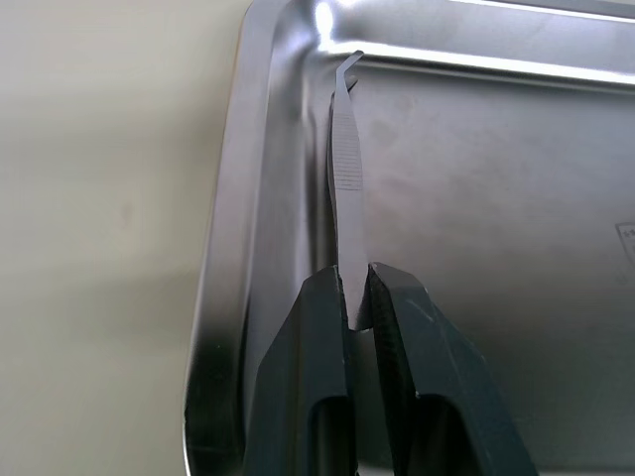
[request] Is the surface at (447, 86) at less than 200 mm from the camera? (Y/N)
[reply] Y
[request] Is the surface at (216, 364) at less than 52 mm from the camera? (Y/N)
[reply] N
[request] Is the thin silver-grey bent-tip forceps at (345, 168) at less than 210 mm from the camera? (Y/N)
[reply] Y
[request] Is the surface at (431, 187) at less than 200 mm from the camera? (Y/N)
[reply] Y
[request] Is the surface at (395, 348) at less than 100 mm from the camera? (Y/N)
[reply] Y
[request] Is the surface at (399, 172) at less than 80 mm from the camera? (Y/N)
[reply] N
